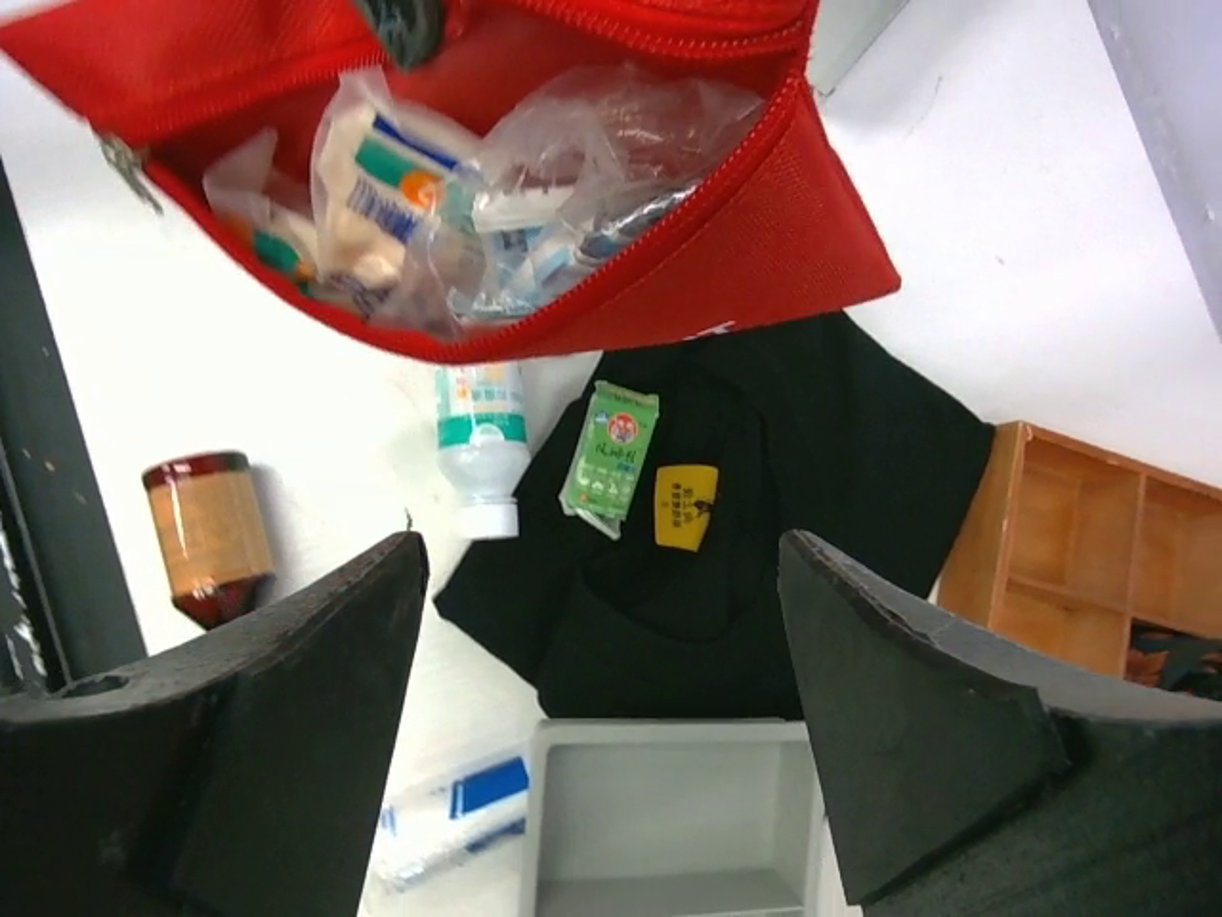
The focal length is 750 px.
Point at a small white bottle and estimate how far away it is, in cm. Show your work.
Position in the image: (482, 400)
Endpoints: (439, 455), (526, 448)
Span in pixels = √((526 - 439)² + (455 - 448)²) = 87 px
True span ≈ 4.2 cm
Depth = focal length × true span / span in pixels = 750 × 4.2 / 87 = 36.2 cm
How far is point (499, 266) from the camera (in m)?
0.152
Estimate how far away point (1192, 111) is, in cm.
51.1
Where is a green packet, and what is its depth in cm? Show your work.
Position in the image: (621, 419)
Endpoints: (588, 522), (629, 391)
Span in pixels = √((629 - 588)² + (522 - 391)²) = 137 px
True span ≈ 7.0 cm
Depth = focal length × true span / span in pixels = 750 × 7.0 / 137 = 38.3 cm
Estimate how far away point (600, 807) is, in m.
0.367
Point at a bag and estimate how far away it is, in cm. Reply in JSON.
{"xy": [774, 239], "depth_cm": 14.5}
